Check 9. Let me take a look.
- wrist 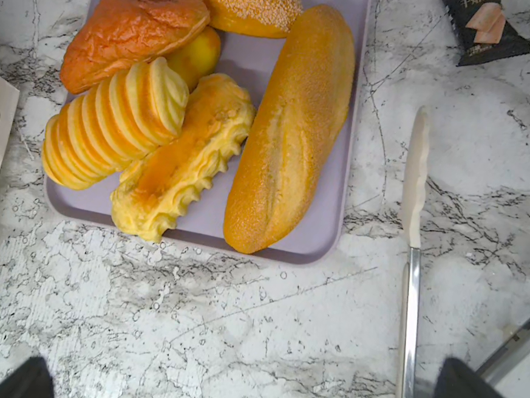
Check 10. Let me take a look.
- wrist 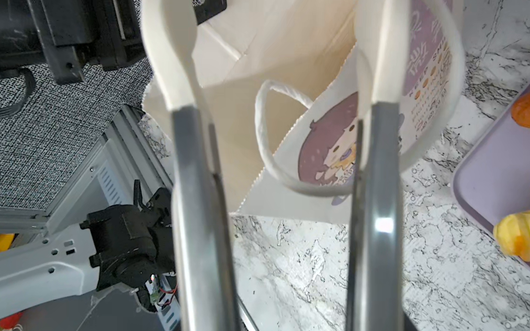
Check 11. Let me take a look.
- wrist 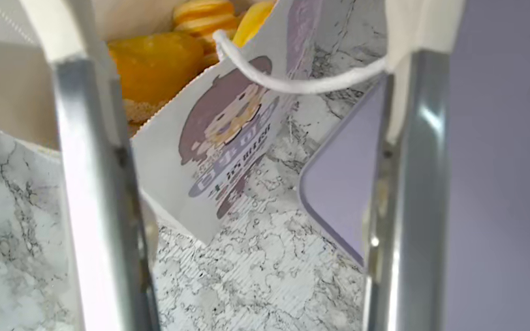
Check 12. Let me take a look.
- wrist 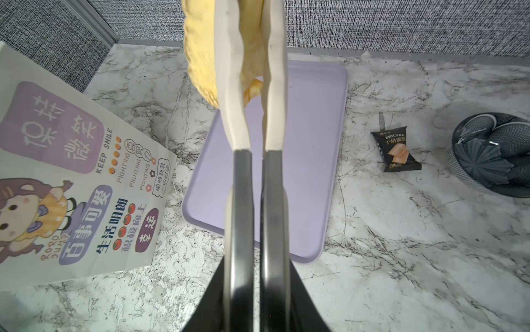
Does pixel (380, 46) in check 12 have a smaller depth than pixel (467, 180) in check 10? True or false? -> False
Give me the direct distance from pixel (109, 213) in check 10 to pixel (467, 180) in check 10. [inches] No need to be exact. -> 17 inches
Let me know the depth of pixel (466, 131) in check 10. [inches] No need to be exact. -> 14 inches
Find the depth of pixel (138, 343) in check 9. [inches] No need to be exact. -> 14 inches
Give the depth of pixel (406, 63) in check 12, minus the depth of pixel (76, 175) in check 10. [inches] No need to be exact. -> -14 inches
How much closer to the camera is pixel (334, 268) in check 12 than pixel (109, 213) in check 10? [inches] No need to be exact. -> 6 inches
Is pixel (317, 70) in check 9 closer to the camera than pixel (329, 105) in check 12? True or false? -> True
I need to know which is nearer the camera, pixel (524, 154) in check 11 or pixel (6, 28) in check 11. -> Pixel (6, 28) in check 11
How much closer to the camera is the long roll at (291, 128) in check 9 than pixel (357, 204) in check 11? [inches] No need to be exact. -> 6 inches
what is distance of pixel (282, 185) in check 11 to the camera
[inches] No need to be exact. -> 18 inches
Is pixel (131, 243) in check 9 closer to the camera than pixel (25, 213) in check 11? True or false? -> True
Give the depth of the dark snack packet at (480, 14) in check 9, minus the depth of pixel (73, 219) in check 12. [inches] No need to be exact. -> 4 inches
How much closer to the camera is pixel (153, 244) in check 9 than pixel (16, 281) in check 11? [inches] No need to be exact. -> 3 inches
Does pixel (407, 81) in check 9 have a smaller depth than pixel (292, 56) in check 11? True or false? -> False
